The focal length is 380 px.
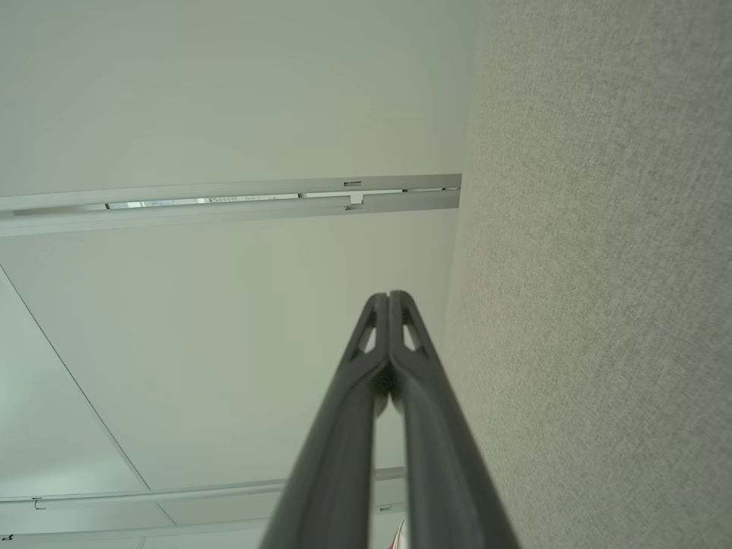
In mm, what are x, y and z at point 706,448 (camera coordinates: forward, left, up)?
(135, -129, -66)

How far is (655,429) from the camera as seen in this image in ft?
0.517

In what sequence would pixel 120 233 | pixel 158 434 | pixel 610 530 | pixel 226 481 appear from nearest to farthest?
pixel 610 530 → pixel 120 233 → pixel 158 434 → pixel 226 481

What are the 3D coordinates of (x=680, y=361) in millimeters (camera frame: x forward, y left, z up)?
(144, -125, -35)

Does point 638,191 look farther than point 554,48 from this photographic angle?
No

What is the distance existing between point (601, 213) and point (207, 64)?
0.666 m

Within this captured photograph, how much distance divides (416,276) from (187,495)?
1.090 m

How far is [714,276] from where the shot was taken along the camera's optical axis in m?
0.128

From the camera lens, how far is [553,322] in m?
0.229

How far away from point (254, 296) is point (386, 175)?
40.5 cm

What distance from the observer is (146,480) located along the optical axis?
3.915 ft

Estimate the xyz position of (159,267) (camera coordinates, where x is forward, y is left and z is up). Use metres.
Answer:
(0.809, 0.439, 0.015)

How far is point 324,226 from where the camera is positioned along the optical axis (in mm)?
793

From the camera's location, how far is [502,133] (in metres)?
0.298

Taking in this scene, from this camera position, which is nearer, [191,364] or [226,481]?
[191,364]

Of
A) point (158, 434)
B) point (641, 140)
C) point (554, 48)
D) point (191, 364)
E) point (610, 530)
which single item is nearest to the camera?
point (641, 140)

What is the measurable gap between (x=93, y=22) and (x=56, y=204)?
0.343 metres

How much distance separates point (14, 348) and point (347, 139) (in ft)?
3.013

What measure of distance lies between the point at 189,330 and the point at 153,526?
953 millimetres

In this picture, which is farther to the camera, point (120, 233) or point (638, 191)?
point (120, 233)

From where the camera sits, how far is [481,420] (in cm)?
36.2

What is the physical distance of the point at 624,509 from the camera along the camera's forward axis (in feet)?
0.584

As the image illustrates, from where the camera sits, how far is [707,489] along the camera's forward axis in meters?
0.135
